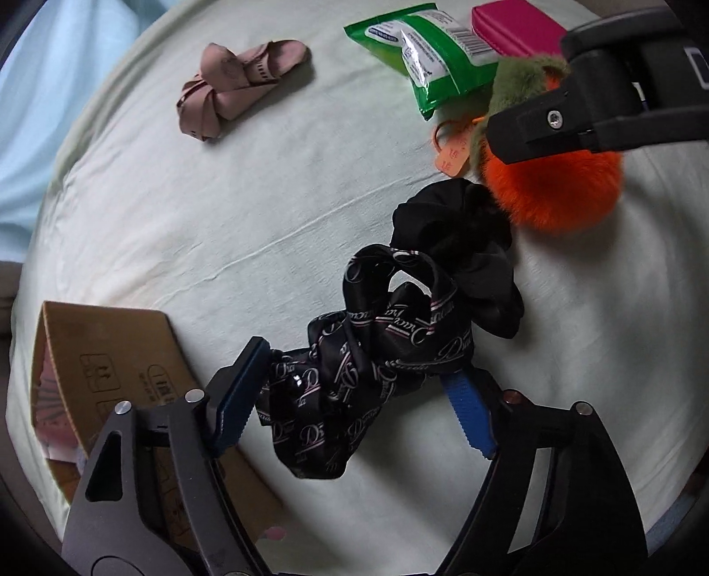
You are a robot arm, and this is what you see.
Operator: Of point (138, 332) and point (449, 265), which sits deeper in the scene?
Robot: Point (138, 332) is deeper.
Operator: Of point (330, 367) and point (521, 257), which sits deeper in the scene?
Robot: Point (521, 257) is deeper.
Operator: Of point (384, 185) and point (190, 408), which sits deeper in the scene?
Robot: Point (384, 185) is deeper.
Operator: please estimate depth for point (347, 212)
Robot: It's about 5.5 in away.
